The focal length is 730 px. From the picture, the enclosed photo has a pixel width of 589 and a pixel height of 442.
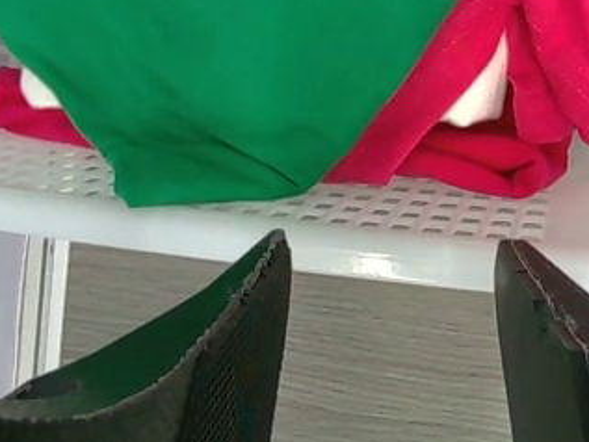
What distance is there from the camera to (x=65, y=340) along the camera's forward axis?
391mm

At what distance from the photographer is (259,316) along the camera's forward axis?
0.116 meters

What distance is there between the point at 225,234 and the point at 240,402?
5.45 inches

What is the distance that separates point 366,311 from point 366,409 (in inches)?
1.76

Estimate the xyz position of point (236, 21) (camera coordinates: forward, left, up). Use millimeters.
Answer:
(240, 19, 65)

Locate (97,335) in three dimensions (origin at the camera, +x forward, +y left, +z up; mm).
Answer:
(385, 95, -55)

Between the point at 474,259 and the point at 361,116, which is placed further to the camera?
the point at 361,116

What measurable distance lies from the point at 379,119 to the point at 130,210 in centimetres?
9.0

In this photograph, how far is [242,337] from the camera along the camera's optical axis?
0.106 m

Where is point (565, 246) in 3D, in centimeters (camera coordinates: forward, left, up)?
(21.0, -8.1, -0.8)

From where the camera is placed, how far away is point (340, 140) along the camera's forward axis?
9.95 inches

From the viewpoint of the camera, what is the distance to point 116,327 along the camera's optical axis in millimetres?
381

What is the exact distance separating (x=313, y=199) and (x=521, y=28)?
0.096 metres

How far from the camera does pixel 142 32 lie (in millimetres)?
273

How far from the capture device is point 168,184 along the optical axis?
0.255 m

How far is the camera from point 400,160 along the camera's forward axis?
262 millimetres

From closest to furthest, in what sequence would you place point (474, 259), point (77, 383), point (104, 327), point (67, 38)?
point (77, 383), point (474, 259), point (67, 38), point (104, 327)

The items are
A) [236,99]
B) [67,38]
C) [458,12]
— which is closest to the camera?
[458,12]

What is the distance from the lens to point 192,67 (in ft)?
0.865

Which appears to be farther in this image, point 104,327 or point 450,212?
point 104,327

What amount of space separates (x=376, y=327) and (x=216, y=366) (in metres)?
0.248

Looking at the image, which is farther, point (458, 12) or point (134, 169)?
point (134, 169)

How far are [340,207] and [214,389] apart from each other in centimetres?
16.9
